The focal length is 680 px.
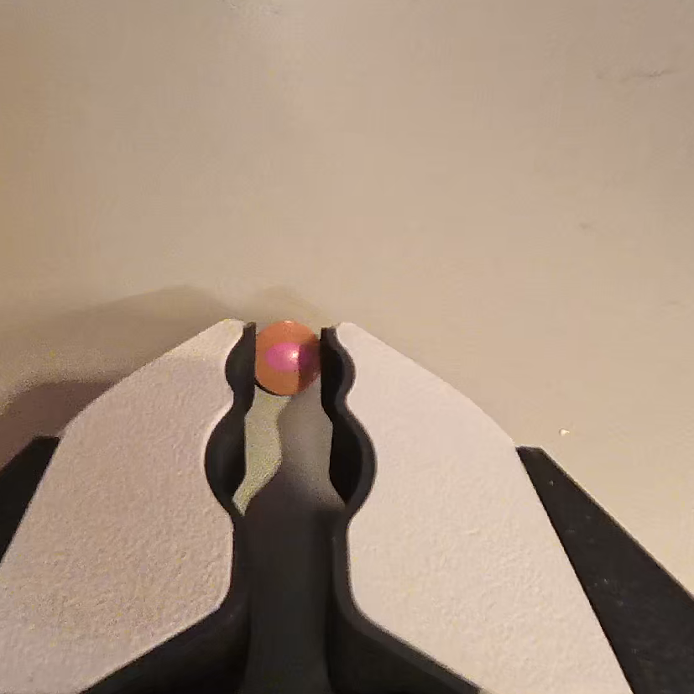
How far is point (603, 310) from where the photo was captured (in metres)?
0.17

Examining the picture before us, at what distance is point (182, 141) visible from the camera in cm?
16.1

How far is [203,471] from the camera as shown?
8.8 cm

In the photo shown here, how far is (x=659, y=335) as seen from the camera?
166 millimetres

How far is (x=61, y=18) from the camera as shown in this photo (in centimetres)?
16.4

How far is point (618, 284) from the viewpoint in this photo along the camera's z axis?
16.8 cm
